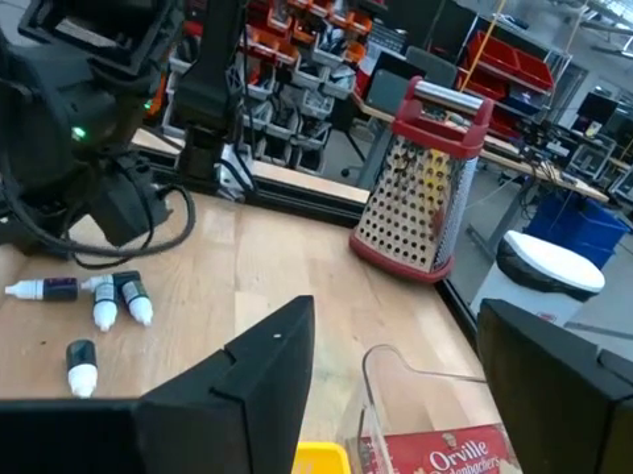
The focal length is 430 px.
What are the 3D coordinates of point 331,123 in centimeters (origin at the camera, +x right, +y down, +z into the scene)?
(8.6, -60.7, 228.0)

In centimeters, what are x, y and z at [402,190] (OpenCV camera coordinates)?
(11.5, -6.2, 55.9)

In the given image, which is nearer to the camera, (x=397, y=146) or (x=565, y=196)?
(x=397, y=146)

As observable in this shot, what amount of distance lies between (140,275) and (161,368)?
120 millimetres

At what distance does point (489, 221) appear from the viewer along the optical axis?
3.591 metres

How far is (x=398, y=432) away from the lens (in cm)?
37.6

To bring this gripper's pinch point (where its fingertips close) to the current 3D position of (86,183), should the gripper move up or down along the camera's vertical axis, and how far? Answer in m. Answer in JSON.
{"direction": "up", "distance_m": 0.061}

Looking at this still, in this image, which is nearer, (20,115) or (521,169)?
(20,115)

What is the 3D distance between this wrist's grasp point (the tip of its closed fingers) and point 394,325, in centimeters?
42.1

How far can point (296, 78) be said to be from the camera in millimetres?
2118

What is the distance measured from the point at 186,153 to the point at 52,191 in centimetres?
27.9

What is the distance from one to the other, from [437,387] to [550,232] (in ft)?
9.241

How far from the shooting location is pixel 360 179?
110.19 inches

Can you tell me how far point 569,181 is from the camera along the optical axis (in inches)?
101.44

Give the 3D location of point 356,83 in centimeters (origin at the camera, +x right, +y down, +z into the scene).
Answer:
(21.2, -79.1, 219.1)

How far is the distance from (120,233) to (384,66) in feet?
6.487

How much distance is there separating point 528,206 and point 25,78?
3192 mm

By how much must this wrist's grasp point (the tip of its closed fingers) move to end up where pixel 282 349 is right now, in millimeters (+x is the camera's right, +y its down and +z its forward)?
(-26, 1, -31)

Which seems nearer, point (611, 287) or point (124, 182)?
point (124, 182)

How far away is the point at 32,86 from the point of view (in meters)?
0.250

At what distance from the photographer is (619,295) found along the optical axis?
3262 millimetres

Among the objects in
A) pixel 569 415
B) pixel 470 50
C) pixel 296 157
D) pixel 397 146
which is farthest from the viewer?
pixel 470 50

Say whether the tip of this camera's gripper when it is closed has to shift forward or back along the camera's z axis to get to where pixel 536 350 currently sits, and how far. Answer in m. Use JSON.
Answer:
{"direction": "back", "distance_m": 0.034}

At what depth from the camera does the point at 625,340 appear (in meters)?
2.611

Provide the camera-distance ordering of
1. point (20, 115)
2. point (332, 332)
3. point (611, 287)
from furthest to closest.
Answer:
point (611, 287) > point (332, 332) > point (20, 115)

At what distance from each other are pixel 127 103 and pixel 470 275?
2.573 metres

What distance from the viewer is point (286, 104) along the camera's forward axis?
7.391 ft
